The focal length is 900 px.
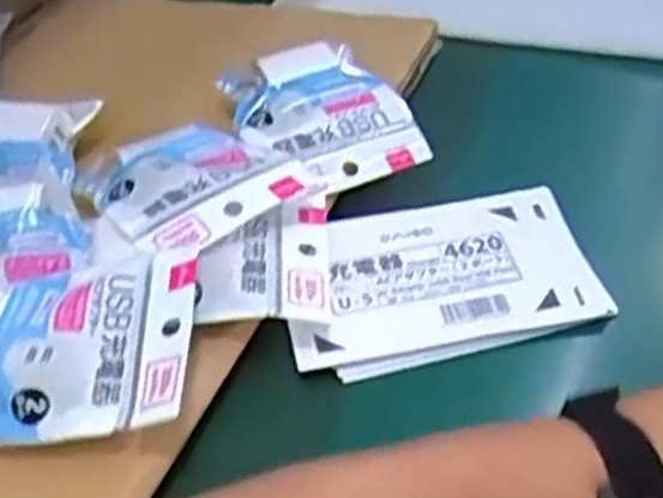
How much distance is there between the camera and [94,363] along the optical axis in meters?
0.408

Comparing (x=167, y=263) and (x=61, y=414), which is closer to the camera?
(x=61, y=414)

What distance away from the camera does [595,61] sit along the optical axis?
62.5cm

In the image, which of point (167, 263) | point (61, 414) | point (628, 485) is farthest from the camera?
point (167, 263)

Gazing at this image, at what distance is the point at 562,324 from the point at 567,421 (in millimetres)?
162

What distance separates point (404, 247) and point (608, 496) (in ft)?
0.820

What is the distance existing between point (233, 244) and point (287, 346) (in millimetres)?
60

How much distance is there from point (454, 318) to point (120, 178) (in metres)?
0.192

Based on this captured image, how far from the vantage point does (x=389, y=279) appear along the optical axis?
0.485 metres

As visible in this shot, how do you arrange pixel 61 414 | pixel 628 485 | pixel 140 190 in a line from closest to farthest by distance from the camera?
pixel 628 485
pixel 61 414
pixel 140 190

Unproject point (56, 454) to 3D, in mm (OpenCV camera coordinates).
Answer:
(-119, 91, 399)

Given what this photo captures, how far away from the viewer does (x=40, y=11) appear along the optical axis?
74.7 centimetres

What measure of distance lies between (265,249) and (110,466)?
0.431ft

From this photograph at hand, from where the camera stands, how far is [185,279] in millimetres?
430

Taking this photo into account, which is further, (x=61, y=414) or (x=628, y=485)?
(x=61, y=414)

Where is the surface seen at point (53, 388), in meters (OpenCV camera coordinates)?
(-0.120, 0.062, 0.401)

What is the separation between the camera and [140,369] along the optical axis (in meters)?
0.403

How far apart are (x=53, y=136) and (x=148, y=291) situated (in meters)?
0.181

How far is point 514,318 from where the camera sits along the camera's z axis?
0.453m

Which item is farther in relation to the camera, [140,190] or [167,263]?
[140,190]

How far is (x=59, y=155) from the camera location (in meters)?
0.559

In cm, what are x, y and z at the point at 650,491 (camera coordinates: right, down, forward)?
(10.2, 7.7, 27.3)

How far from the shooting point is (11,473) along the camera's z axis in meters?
0.399
